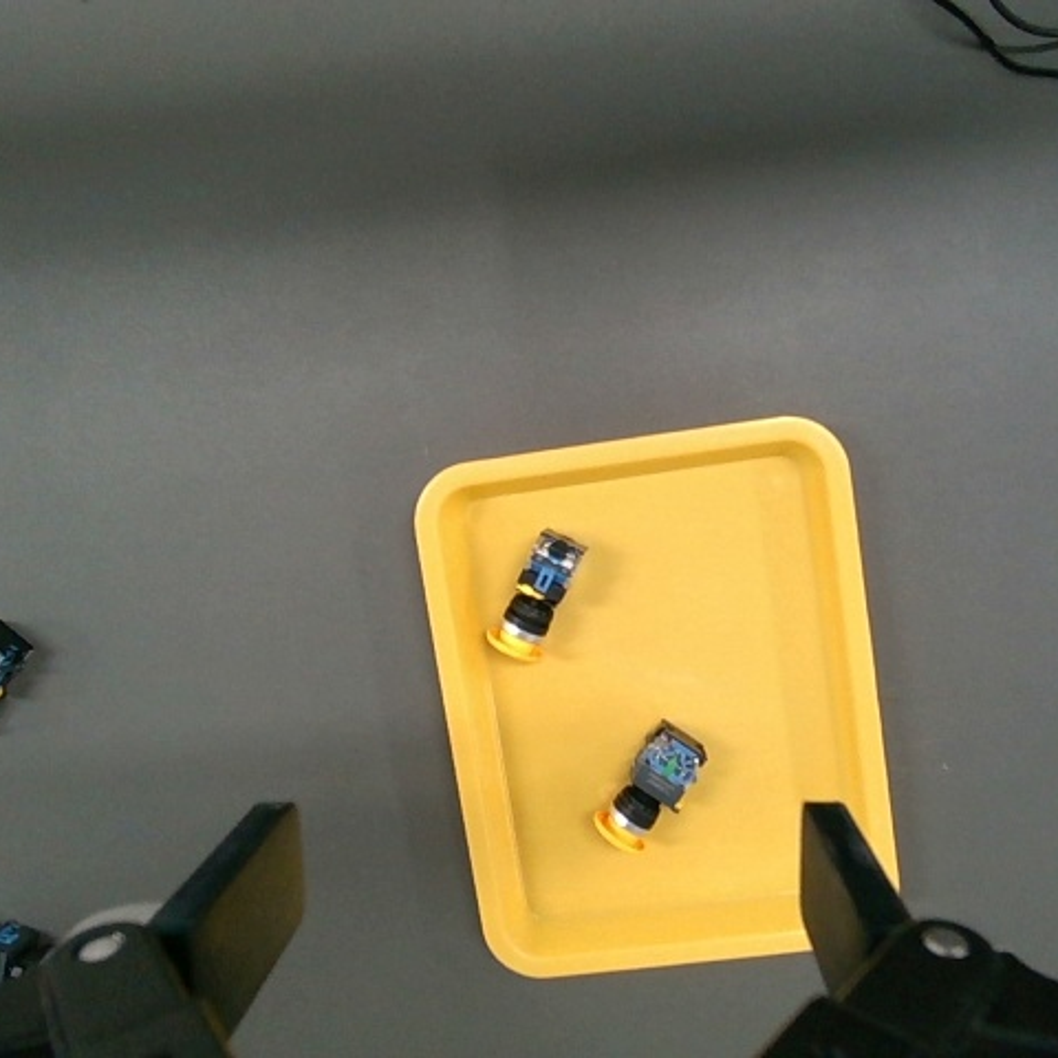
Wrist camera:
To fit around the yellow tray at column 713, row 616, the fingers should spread 10 in.
